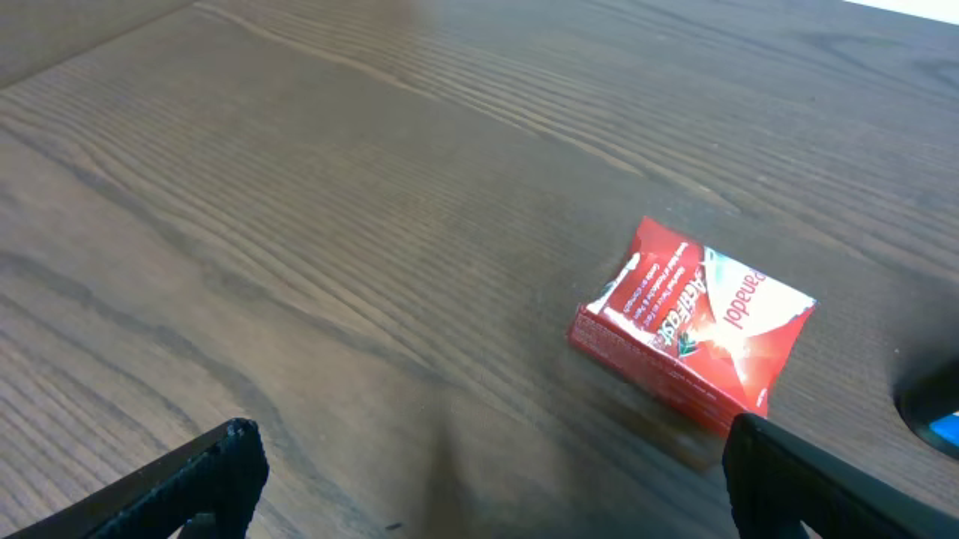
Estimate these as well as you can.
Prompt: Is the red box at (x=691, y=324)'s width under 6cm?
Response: no

